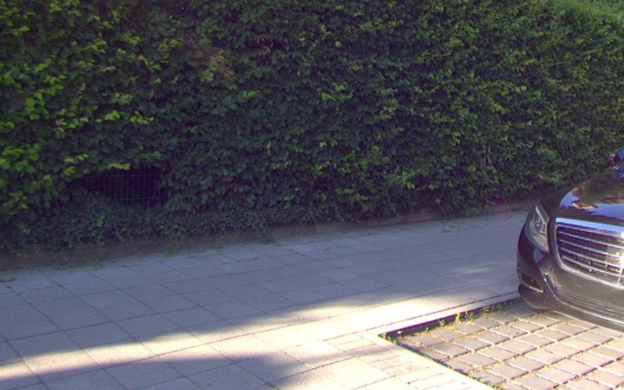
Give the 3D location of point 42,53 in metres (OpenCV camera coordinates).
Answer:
(-1.97, -1.00, 5.08)

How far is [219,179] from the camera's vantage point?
6.36m

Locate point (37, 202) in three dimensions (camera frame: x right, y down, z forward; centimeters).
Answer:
(-208, 5, 538)

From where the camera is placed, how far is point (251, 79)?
6217 millimetres

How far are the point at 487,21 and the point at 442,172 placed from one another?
181 centimetres

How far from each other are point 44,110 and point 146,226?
1359mm

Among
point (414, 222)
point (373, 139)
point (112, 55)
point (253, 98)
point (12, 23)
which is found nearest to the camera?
point (12, 23)

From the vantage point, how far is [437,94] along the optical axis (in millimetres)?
7687

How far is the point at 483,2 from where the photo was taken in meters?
7.90

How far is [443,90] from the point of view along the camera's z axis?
306 inches

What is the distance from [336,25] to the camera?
6635 mm

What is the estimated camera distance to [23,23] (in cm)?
496

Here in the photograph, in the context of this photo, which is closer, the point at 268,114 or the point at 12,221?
the point at 12,221

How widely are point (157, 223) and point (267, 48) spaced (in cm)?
179

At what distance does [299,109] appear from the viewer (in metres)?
6.65

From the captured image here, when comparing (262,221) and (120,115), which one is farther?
(262,221)

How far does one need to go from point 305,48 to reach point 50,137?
245 cm

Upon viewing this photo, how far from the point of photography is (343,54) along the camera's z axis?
22.0 ft

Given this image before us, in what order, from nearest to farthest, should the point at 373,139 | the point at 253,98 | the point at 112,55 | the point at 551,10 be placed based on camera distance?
the point at 112,55
the point at 253,98
the point at 373,139
the point at 551,10

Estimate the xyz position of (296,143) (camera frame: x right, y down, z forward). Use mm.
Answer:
(-148, -474, 6615)

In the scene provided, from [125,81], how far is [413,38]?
3.16m

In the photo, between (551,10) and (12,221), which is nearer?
(12,221)

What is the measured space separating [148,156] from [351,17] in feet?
7.95
